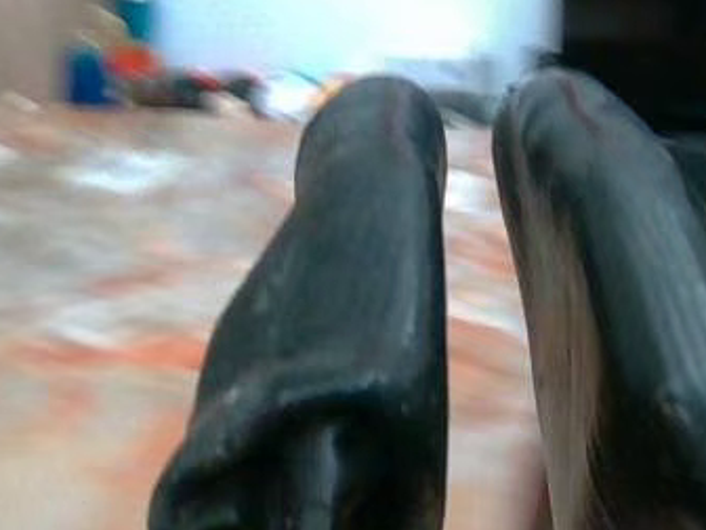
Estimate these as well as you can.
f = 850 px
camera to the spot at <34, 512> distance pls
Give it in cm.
36.8
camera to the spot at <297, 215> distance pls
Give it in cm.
7.6
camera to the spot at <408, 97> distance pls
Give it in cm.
8.9
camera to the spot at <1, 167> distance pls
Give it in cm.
87.7
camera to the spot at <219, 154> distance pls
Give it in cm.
87.0
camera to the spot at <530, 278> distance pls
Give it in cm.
8.5
